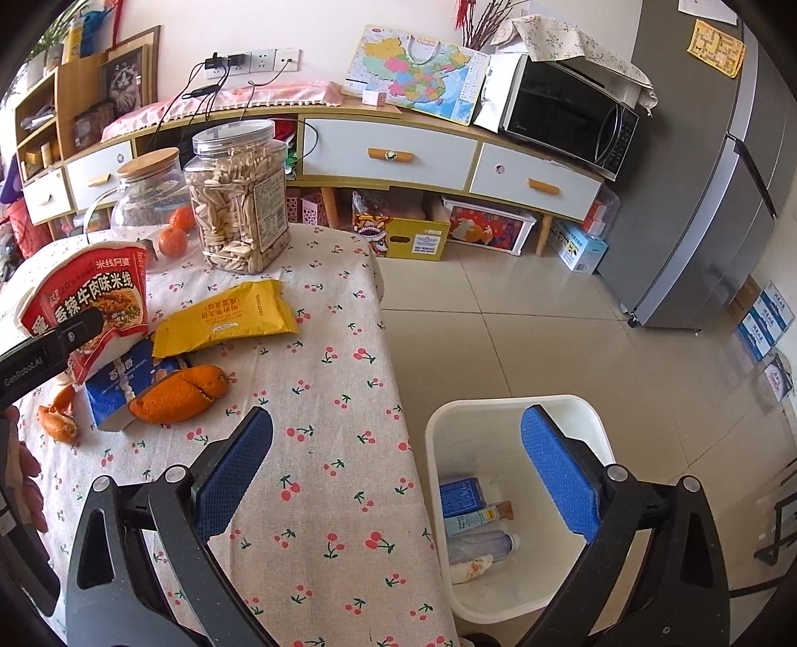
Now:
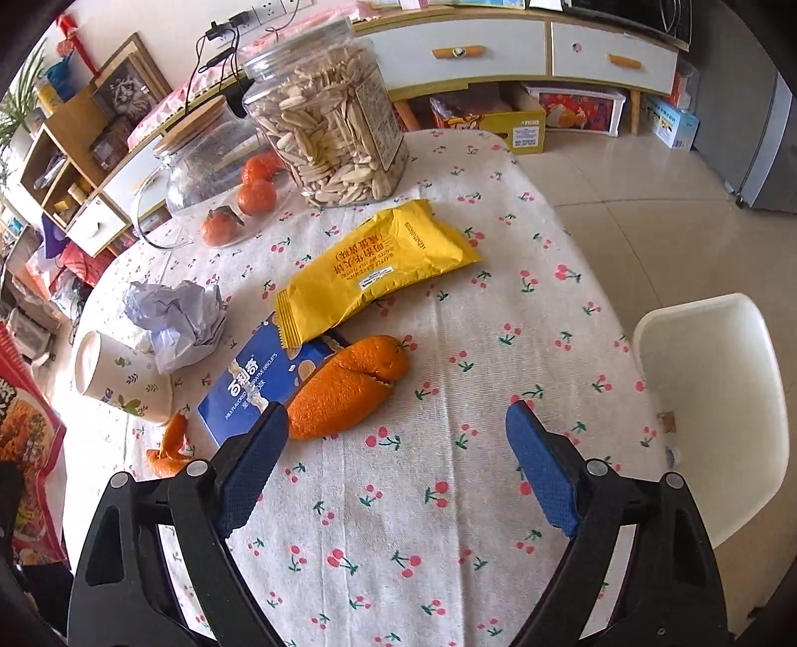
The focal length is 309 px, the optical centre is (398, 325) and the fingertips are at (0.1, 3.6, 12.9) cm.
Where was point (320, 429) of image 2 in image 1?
[159, 415]
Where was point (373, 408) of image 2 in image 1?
[196, 412]
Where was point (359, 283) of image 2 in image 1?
[214, 329]
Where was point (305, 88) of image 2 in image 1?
[223, 176]
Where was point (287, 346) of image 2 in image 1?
[155, 356]
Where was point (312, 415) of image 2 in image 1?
[156, 403]
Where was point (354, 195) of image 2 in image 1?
[235, 264]
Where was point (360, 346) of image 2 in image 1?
[198, 368]
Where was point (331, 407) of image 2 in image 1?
[169, 402]
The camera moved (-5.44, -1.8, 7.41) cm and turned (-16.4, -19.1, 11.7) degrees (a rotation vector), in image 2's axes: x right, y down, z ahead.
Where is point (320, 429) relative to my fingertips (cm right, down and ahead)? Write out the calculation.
Match in image 1: (159, 415)
Lens distortion: too large to triangulate
Estimated depth: about 14.9 cm
Right of the camera: about -4.1 cm
Down from the camera: about 5.4 cm
Offset = (right, down, depth) - fingertips = (-4.1, 5.4, 14.9) - (0.1, 3.6, 12.9) = (-4.2, 1.8, 2.0) cm
Between the fingers? no
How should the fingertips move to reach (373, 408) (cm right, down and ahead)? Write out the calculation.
Match in image 1: (196, 412)
Lens distortion: too large to triangulate
Estimated depth: about 15.6 cm
Right of the camera = (x - centre x) * depth / focal length = (373 - 398) * 15.6 / 309 = -1.3 cm
Down from the camera = (y - centre y) * depth / focal length = (408 - 325) * 15.6 / 309 = 4.2 cm
Offset = (right, down, depth) - fingertips = (-1.3, 4.2, 15.6) - (0.1, 3.6, 12.9) = (-1.4, 0.6, 2.7) cm
Between the fingers? no
